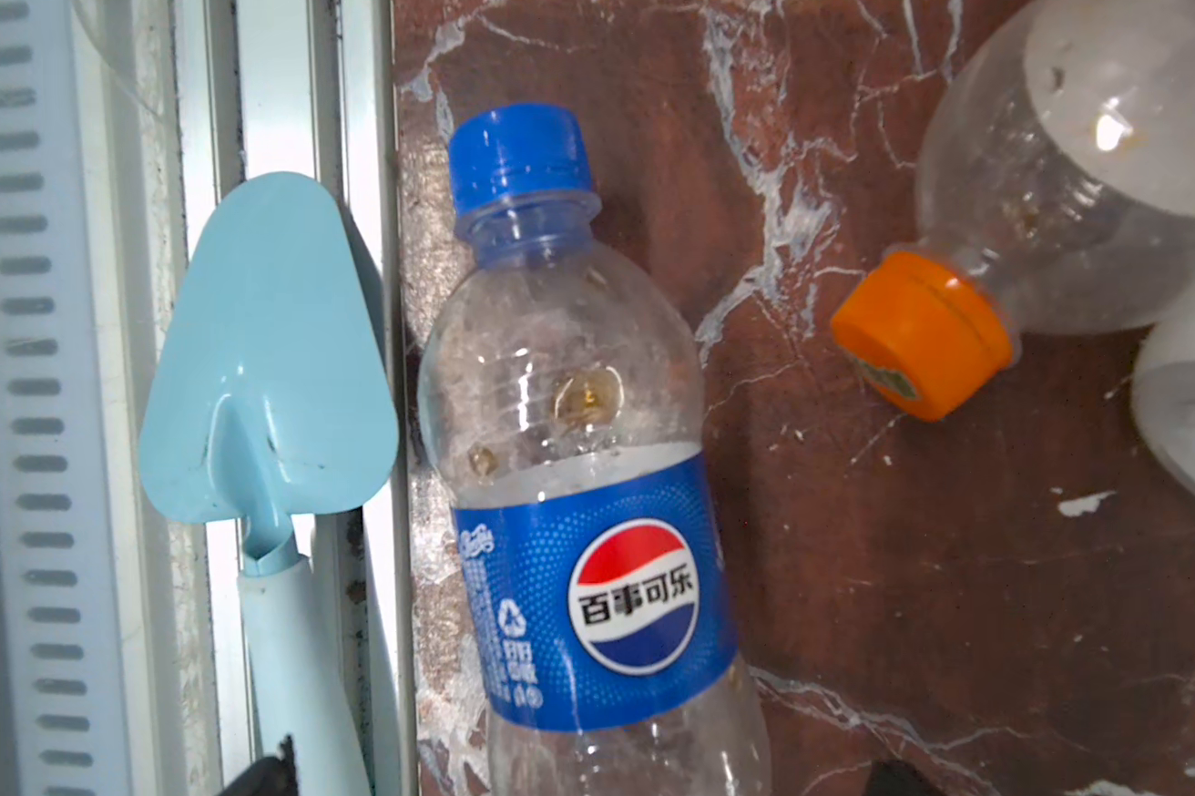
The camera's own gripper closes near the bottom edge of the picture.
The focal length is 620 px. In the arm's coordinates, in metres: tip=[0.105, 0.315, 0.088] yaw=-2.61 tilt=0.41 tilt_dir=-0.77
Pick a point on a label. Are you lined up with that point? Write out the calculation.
Label: pixel (597, 592)
Where the gripper would land: (578, 711)
Gap right in the picture: about 0.004 m
Gap up in the picture: about 0.022 m
Picture right, in the arm's axes = (cos(yaw), sin(yaw)) = (cos(-2.61), sin(-2.61)) = (-0.862, -0.507)
Picture up, in the arm's axes = (-sin(yaw), cos(yaw)) = (0.507, -0.862)
Move = gap right * picture right + gap up * picture up = 0.004 * (-0.862, -0.507) + 0.022 * (0.507, -0.862) = (0.008, -0.021) m
Goal = tip + move = (0.105, 0.315) + (0.008, -0.021) = (0.113, 0.294) m
Distance to move = sqrt(0.008^2 + (-0.021)^2) = 0.022 m
Lined up (within 0.02 m)? 0.022 >= 0.02, so no
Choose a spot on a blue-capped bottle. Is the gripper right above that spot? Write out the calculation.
Blue-capped bottle: pixel (561, 382)
Where the gripper would land: (578, 711)
Gap right in the picture: about -0.003 m
Gap up in the picture: about 0.058 m
Picture right, in the arm's axes = (cos(yaw), sin(yaw)) = (cos(-2.61), sin(-2.61)) = (-0.862, -0.507)
Picture up, in the arm's axes = (-sin(yaw), cos(yaw)) = (0.507, -0.862)
Move = gap right * picture right + gap up * picture up = -0.003 * (-0.862, -0.507) + 0.058 * (0.507, -0.862) = (0.032, -0.048) m
Goal = tip + move = (0.105, 0.315) + (0.032, -0.048) = (0.137, 0.267) m
Distance to move = sqrt(0.032^2 + (-0.048)^2) = 0.058 m
Lined up (within 0.02 m)? 0.058 >= 0.02, so no
